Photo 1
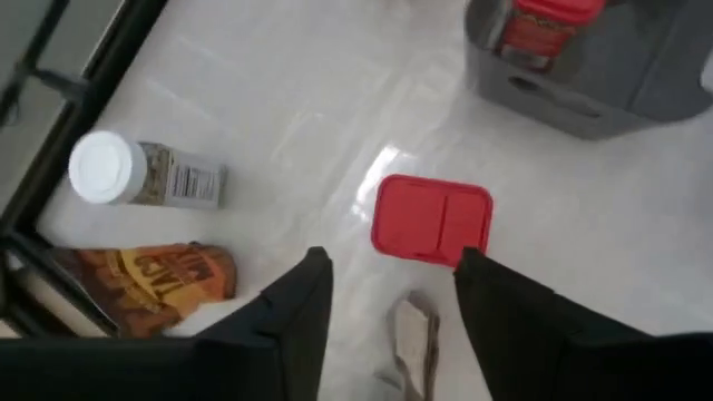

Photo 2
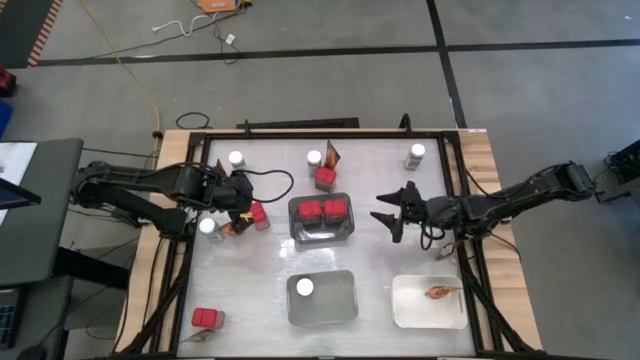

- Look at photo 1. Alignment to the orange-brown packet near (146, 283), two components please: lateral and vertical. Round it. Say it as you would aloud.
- Fifteen centimetres left, eight centimetres down.
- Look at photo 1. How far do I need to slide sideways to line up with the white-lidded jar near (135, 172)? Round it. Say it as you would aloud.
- Fifteen centimetres left.
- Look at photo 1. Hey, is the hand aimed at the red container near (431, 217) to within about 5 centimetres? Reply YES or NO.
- YES.
